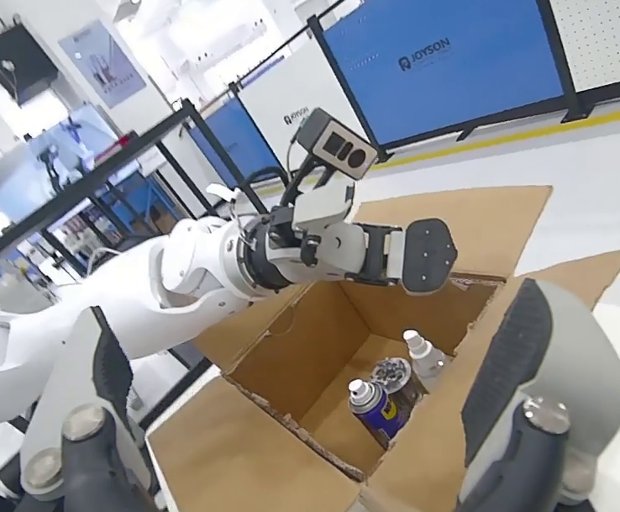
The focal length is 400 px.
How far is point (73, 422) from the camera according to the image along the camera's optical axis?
7.9 cm

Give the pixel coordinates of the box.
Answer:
(302, 359)

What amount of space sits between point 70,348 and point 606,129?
2449 mm

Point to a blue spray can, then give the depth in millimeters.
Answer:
(377, 405), 432 millimeters

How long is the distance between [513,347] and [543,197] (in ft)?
1.279

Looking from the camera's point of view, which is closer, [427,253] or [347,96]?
[427,253]

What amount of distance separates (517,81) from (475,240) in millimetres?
2356

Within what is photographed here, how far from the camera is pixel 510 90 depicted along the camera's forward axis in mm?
2378

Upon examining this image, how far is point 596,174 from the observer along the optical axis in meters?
1.689

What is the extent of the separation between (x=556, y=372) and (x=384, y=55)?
3.096 meters

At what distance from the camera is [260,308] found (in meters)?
0.604

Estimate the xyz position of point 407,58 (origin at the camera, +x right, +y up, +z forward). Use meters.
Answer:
(0.644, 1.298, 2.705)

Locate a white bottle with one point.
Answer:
(423, 351)

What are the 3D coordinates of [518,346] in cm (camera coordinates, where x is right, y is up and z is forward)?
(4.5, -2.1, 8.5)

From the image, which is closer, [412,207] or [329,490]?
[329,490]

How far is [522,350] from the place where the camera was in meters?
0.083

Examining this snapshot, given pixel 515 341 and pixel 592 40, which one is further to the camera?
pixel 592 40

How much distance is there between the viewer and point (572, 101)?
2155 mm

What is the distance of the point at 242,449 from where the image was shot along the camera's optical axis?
1.259 ft

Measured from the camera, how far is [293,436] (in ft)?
1.210
